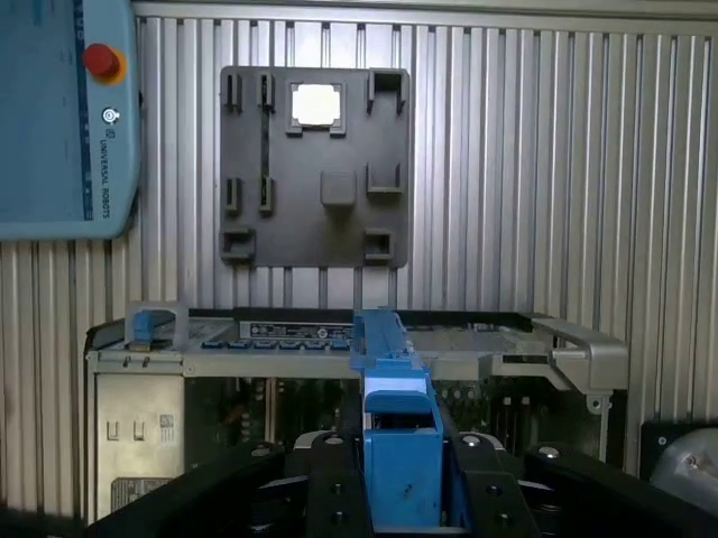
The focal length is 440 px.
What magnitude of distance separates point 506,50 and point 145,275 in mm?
475

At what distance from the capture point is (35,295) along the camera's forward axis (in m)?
0.494

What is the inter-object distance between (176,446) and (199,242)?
228mm

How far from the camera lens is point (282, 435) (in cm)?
48.3

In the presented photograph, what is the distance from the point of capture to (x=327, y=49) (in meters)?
0.486

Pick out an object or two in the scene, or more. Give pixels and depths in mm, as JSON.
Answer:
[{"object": "teach pendant", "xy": [67, 112], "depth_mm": 444}]

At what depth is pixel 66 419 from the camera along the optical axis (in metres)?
0.502

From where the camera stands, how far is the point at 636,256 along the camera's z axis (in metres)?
0.505

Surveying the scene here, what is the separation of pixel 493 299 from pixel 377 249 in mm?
147

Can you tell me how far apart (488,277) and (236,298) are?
285 mm

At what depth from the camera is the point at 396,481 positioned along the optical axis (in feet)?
0.364

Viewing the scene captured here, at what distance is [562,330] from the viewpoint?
39.2 centimetres

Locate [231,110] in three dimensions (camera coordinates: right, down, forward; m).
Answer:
(-0.137, -0.177, 0.476)

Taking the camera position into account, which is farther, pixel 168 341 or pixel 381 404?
pixel 168 341

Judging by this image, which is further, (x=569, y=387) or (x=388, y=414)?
(x=569, y=387)

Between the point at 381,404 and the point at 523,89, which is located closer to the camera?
the point at 381,404

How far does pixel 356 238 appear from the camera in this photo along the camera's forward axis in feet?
1.610

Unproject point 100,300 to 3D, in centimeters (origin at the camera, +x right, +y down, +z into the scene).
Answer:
(-28.6, 3.0, 48.6)
